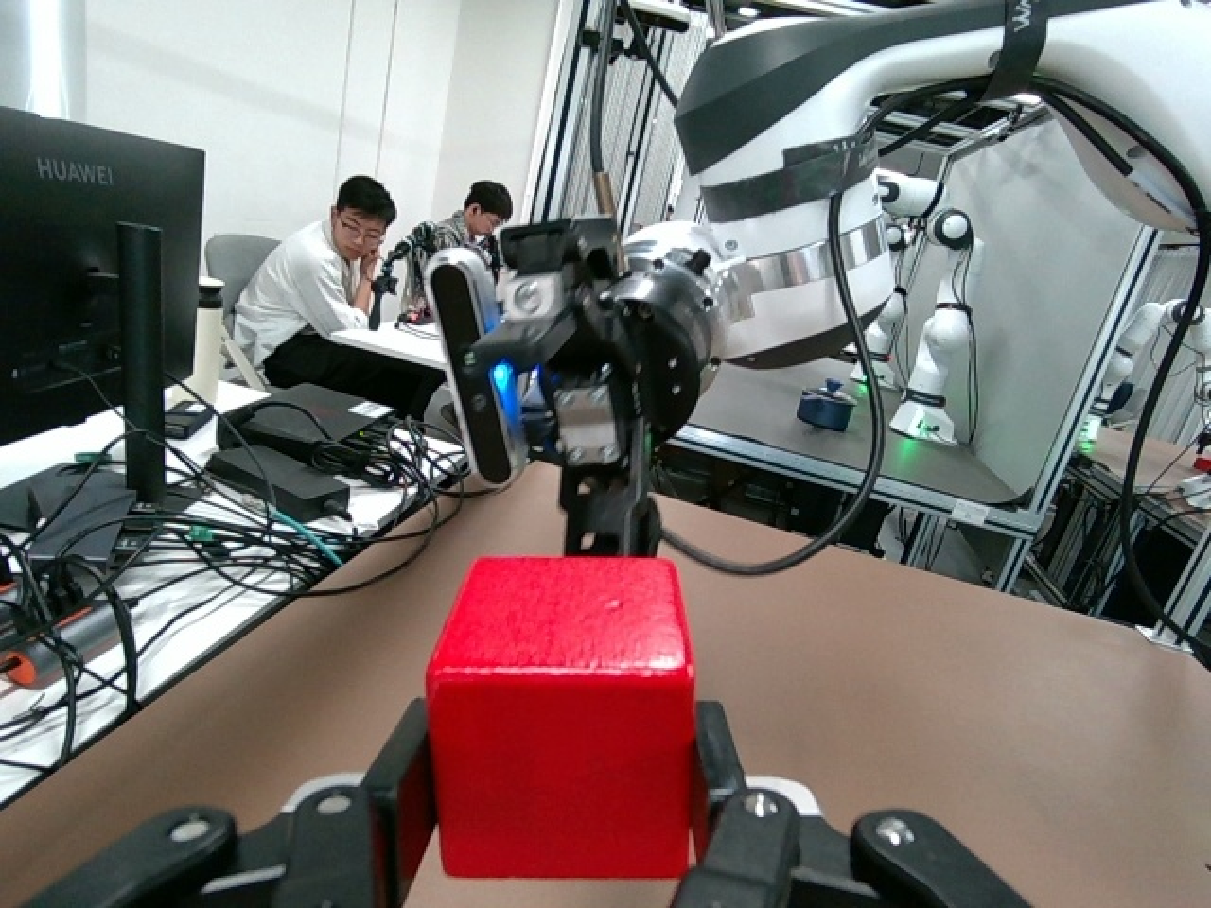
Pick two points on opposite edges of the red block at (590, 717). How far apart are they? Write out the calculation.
Actual size ≈ 4.8 cm
Opposite edges: (428, 717), (695, 717)
Size in the image = 695 - 428 = 267 px
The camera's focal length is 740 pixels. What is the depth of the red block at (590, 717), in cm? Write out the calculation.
Depth = focal length × actual size / size in the image = 740 × 4.8 / 267 = 13.3 cm
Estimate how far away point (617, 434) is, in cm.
34.7
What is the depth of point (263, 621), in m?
0.75
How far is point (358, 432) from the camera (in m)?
1.19
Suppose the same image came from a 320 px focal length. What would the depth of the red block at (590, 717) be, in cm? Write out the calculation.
Depth = focal length × actual size / size in the image = 320 × 4.8 / 267 = 5.8 cm
